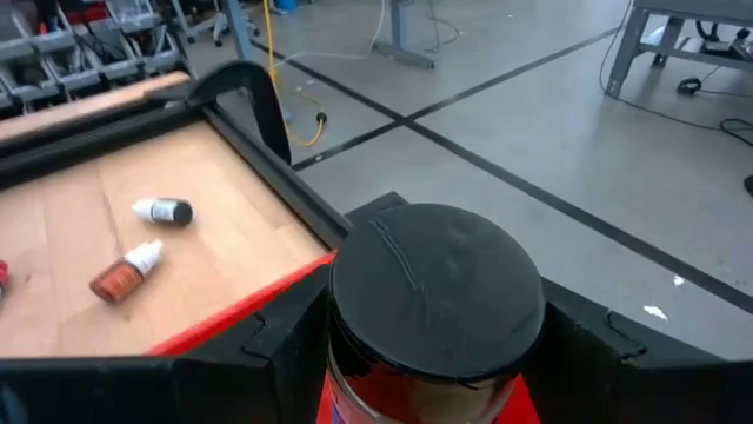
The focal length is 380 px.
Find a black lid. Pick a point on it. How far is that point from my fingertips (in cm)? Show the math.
Where the fingertips would meet: pixel (415, 279), depth ≈ 10.9 cm
Black lid: pixel (438, 293), depth ≈ 7.3 cm
Ahead = object depth - fingertip depth = 7.3 - 10.9 = -3.6 cm
Right of the fingertips ≈ 0.1 cm
Down from the fingertips ≈ -0.3 cm
Straight-line distance = √(ahead² + right² + down²) = √((-3.6)² + 0.1² + (-0.3)²) = 3.6 cm
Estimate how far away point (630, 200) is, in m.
1.528
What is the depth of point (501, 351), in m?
0.066
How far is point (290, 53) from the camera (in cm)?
316.2
